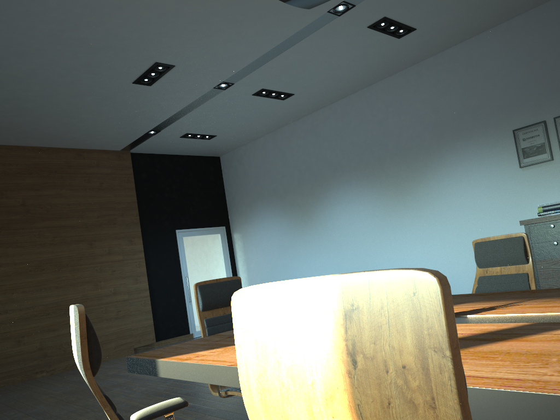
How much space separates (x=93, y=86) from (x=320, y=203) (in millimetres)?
4140

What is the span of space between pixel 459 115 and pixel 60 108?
5399mm

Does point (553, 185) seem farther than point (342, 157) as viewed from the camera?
No

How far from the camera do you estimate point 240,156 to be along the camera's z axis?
33.2ft

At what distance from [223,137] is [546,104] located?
547 centimetres

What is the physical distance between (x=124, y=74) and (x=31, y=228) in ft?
11.2

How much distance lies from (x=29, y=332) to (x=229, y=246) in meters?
4.23

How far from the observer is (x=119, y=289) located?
28.2ft

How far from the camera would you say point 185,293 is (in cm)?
954

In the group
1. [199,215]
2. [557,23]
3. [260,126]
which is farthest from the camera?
[199,215]

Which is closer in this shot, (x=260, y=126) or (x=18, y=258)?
(x=18, y=258)

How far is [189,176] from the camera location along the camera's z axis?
1004cm

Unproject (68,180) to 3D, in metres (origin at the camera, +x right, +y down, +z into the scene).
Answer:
(-3.62, -0.89, 8.29)

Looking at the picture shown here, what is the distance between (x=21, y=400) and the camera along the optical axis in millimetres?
5973

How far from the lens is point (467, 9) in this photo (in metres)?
5.55

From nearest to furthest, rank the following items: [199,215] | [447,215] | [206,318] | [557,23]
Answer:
[206,318], [557,23], [447,215], [199,215]

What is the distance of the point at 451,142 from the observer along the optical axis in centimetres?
666

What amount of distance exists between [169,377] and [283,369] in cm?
163

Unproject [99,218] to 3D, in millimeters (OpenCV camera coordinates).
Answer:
(-3183, -246, 8557)

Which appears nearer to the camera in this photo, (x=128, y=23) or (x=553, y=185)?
(x=128, y=23)

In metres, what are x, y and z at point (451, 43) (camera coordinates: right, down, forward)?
(2.29, -2.51, 6.44)

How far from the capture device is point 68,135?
772 cm

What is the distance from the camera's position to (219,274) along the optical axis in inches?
401
